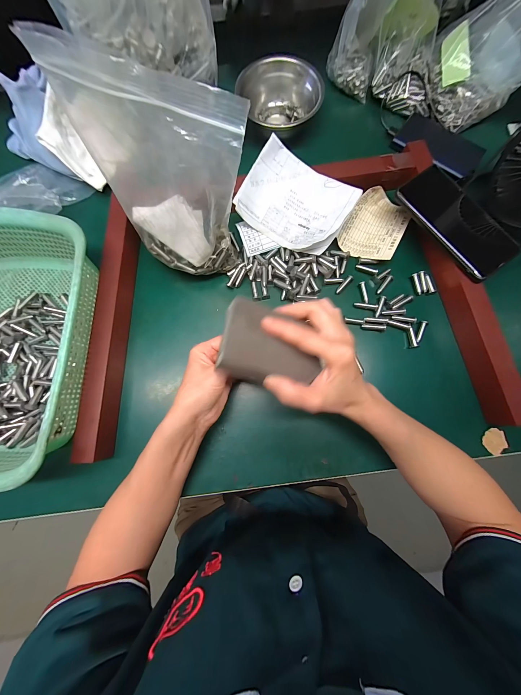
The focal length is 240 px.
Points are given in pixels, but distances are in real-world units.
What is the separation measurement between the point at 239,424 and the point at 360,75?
1.878ft

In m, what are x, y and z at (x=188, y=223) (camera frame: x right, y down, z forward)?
(-0.083, -0.142, 0.270)

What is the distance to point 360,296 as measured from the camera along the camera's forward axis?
1.101ft

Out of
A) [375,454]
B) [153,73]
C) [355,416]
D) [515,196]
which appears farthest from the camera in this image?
[515,196]

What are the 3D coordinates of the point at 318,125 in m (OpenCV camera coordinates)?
(0.109, -0.420, 0.446)

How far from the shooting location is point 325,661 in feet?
0.427

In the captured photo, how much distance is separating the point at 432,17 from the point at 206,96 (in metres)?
0.445

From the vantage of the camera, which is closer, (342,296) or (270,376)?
(270,376)

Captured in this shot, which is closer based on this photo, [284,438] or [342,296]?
[284,438]

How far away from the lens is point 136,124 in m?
0.181

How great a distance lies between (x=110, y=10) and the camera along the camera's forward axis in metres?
0.204

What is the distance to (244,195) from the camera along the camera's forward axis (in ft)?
1.035

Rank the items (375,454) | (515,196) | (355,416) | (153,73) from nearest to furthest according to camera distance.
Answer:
(153,73)
(355,416)
(375,454)
(515,196)

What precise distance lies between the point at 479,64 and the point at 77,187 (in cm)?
64.0

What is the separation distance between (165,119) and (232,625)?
1.158ft

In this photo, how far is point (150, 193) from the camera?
234 millimetres

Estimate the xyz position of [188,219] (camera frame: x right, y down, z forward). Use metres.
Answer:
(-0.082, -0.145, 0.268)

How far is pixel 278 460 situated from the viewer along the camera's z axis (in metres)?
0.298

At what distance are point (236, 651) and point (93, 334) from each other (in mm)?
314

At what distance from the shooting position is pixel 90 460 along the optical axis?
260mm

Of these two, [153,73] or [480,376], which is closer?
[153,73]

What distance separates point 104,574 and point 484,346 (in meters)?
0.471

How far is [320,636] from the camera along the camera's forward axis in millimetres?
140
